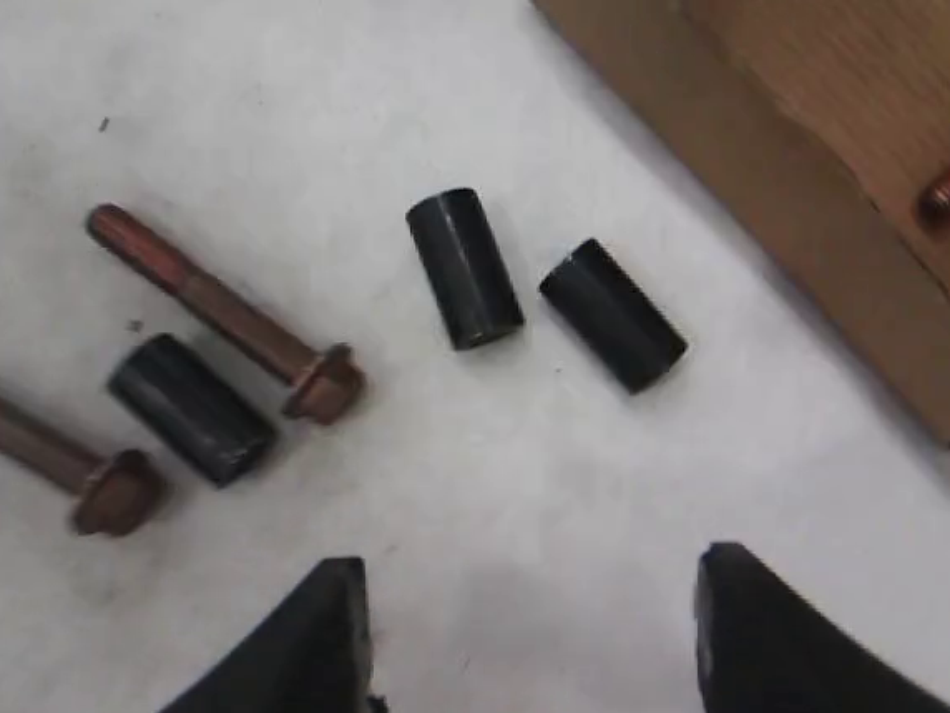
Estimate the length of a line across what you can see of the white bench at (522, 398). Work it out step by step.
Actual size ≈ 21.9 cm
Endpoints: (10, 398), (884, 398)
Apparent size = 884 - 10 = 874 px
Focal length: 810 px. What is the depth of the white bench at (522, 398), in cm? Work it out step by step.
Depth = focal length * actual size / apparent size = 810 * 21.9 / 874 = 20.3 cm
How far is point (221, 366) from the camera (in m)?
0.209
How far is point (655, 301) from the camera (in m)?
0.207
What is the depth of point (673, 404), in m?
0.204
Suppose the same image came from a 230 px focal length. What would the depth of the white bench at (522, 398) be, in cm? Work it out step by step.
Depth = focal length * actual size / apparent size = 230 * 21.9 / 874 = 5.8 cm
